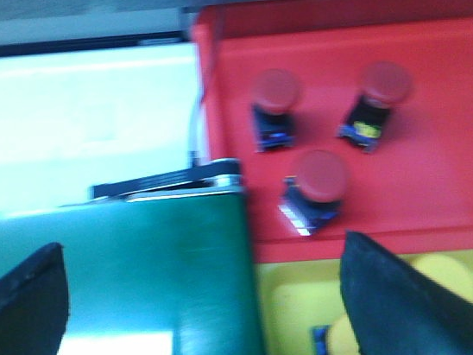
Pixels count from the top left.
[request] Swiping the yellow button at (340, 341) away from the gripper: right or left, from the camera's view?
[reply] Right
[request] For someone facing the lens head-on, which arm, left or right, would have to reach across their body to touch the red tray at (436, 173)?
[reply] Right
[request] Placing a thin print of this photo face down on a lightbox and looking down through the paper, which side would the red tray at (436, 173) appear on: left or right?
[reply] Left
